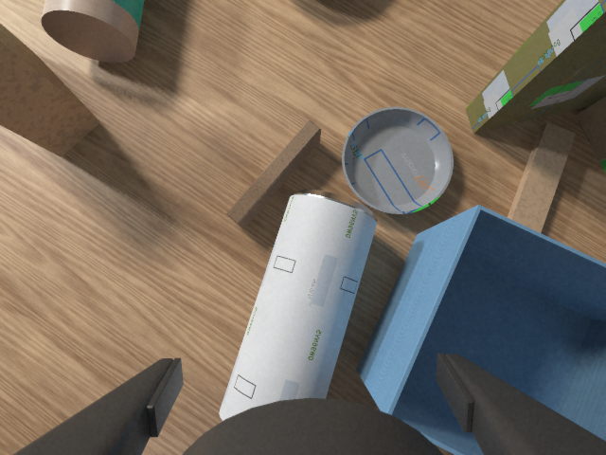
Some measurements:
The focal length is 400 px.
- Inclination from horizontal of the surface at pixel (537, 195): 0 degrees
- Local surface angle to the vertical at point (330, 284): 67 degrees
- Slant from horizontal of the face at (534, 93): 90 degrees
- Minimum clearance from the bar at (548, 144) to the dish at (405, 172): 46 mm
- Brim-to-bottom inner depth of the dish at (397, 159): 11 mm
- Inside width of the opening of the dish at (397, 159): 67 mm
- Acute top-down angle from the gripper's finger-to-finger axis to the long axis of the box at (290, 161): 49 degrees
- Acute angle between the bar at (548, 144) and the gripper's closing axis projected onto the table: 65 degrees
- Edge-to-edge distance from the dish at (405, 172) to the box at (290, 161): 16 mm
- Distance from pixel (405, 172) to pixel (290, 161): 77 mm
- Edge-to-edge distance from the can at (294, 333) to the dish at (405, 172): 8 mm
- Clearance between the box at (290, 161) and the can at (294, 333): 14 mm
